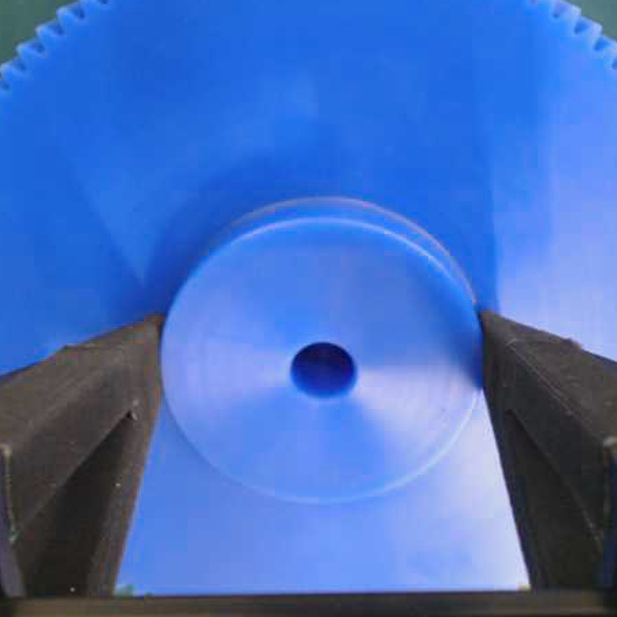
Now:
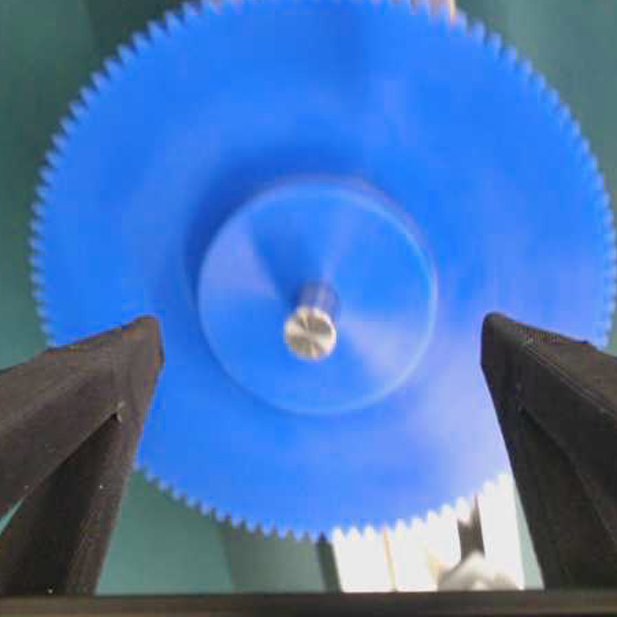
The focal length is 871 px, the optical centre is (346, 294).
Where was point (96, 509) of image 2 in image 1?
on the gripper
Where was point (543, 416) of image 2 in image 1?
on the gripper
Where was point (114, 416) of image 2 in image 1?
on the gripper
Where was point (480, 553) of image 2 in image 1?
hidden
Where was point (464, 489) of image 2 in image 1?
hidden
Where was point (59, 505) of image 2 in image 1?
on the gripper
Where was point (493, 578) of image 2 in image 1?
hidden
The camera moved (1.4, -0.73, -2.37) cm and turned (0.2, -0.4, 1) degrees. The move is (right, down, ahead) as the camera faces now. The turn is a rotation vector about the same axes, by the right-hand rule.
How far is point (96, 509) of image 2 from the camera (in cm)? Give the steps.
Match in image 1: it moves with the camera, so can't triangulate
Estimated depth: about 13.4 cm
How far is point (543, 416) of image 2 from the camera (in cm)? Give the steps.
Match in image 1: it moves with the camera, so can't triangulate
Estimated depth: about 12.7 cm
